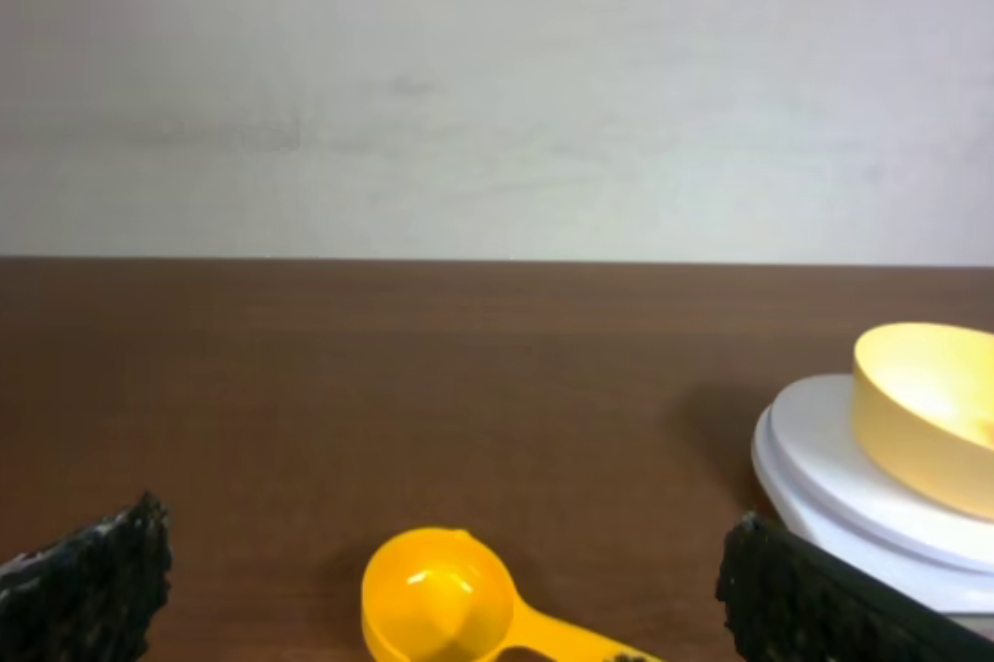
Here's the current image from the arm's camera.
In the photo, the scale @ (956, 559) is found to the right of the gripper.
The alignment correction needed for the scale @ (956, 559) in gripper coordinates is 22 cm right and 13 cm down.
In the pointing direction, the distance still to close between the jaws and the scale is 12 cm.
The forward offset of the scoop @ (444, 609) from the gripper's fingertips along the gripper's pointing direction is 11 cm.
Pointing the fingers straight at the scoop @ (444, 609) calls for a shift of 0 cm left and 16 cm down.
